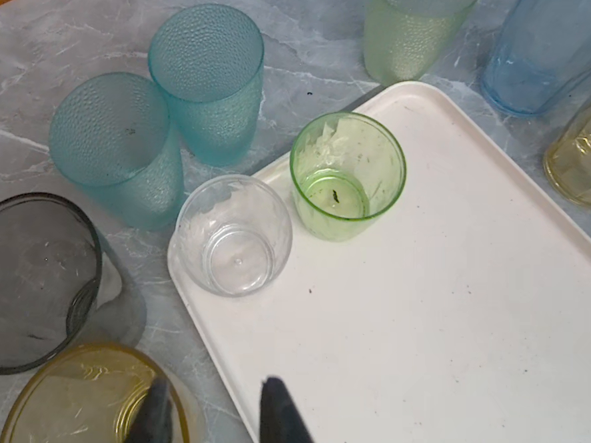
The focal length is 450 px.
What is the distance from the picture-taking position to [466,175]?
39.1 centimetres

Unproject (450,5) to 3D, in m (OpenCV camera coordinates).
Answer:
(0.119, -0.161, 0.361)

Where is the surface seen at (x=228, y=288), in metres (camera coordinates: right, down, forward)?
(-0.053, 0.045, 0.347)

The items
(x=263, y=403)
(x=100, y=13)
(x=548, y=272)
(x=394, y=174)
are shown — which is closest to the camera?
(x=263, y=403)

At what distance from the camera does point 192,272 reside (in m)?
0.339

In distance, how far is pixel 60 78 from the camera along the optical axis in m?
0.402

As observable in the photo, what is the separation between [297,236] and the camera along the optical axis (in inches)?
14.41

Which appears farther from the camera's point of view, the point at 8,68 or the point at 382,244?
the point at 8,68

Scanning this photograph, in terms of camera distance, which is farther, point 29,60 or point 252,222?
point 29,60

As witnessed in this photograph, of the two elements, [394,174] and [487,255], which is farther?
[487,255]

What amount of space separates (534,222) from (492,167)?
4.8 cm

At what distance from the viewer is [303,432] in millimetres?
84

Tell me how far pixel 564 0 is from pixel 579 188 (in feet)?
0.445

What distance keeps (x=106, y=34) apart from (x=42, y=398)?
349mm

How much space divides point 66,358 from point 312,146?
20.8cm

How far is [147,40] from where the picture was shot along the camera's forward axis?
422 mm

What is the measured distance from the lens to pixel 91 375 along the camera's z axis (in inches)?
7.93

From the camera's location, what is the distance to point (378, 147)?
0.326 meters

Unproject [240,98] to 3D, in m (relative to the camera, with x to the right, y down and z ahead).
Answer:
(-0.036, -0.075, 0.281)

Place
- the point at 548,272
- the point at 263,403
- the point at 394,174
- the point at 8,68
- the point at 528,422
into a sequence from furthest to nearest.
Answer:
the point at 8,68
the point at 548,272
the point at 528,422
the point at 394,174
the point at 263,403

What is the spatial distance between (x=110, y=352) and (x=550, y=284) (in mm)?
310

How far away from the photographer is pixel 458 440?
334 mm

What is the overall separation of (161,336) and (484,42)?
377mm
